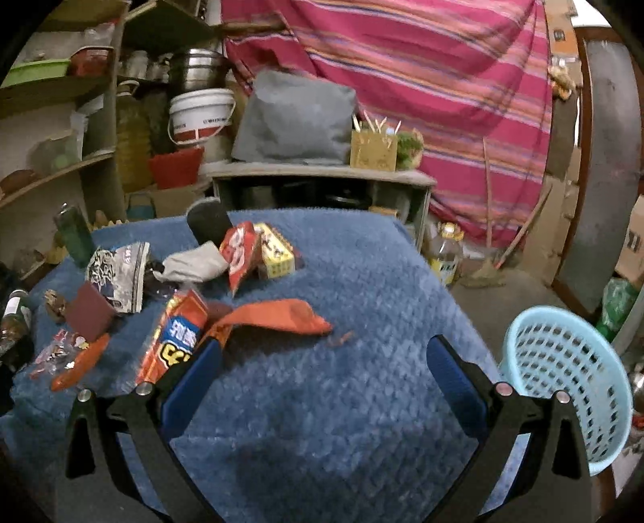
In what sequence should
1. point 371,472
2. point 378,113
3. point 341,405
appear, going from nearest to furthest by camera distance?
point 371,472, point 341,405, point 378,113

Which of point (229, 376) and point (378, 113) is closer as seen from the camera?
point (229, 376)

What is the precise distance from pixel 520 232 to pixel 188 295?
1.671 metres

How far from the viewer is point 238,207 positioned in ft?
3.017

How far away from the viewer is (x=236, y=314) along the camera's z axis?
18.8 centimetres

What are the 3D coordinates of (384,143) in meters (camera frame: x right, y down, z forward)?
(0.199, -0.390, 0.719)

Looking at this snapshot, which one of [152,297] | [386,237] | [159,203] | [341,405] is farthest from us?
[159,203]

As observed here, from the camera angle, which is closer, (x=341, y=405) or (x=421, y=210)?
(x=341, y=405)

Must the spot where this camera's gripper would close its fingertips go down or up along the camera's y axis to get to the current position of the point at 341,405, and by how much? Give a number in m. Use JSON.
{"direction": "down", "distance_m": 0.064}

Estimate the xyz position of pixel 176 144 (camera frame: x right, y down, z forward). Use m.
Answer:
(-0.615, -0.501, 0.817)

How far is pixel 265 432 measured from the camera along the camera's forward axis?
5.33 inches

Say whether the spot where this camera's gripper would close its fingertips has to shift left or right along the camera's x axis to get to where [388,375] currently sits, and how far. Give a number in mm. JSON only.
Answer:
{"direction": "right", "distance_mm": 52}

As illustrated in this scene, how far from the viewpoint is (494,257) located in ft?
4.152

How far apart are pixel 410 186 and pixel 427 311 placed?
66.8cm

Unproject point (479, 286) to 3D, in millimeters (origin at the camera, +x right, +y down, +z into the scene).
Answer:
(847, 121, 1149)

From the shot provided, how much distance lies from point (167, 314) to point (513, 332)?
33.3 centimetres

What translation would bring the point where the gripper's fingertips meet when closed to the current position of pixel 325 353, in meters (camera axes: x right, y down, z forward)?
(0.001, 0.039, 0.073)

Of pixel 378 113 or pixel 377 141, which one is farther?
pixel 378 113

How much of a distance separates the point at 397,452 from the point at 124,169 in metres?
1.082

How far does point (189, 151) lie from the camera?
2.273 feet

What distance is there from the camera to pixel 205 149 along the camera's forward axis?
0.858 m

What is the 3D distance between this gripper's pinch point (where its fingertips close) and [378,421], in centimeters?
8.3

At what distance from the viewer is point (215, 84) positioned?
782 millimetres

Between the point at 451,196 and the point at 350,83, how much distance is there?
0.763 metres

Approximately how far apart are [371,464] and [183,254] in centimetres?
29.4

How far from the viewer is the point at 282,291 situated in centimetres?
27.9

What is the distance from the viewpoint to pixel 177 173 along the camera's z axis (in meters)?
0.707
